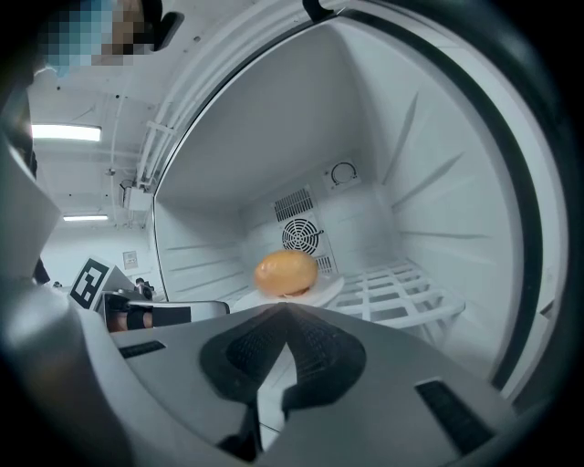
the surface at <316, 187> z distance from camera: 265 mm
the surface at <385, 139> camera depth: 110 mm
the surface at <200, 280> minus the surface at <239, 114> depth: 123 mm
nearer of the surface at <205, 199> and the surface at <292, 111>: The surface at <292, 111>
the surface at <199, 251> distance from viewpoint: 262 mm
the surface at <239, 114> / the surface at <200, 280> distance: 289 mm
